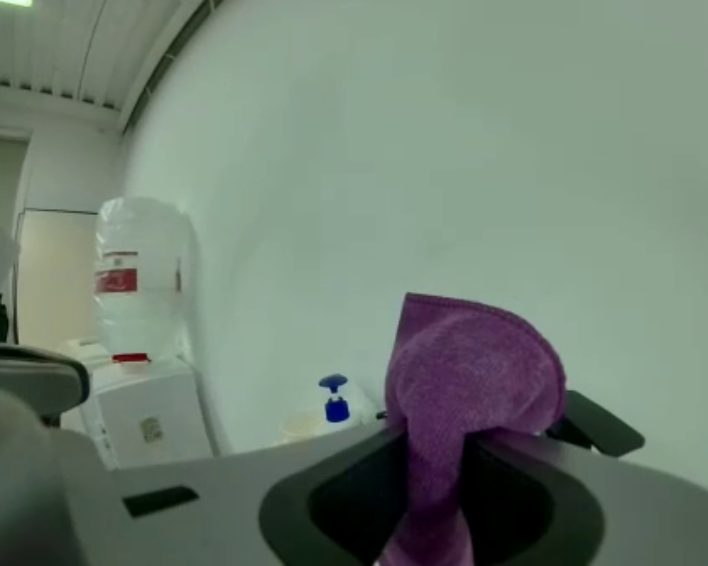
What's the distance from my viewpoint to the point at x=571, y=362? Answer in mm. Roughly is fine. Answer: 197
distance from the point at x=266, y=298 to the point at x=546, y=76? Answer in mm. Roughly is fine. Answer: 567
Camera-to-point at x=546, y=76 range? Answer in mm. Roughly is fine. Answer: 202
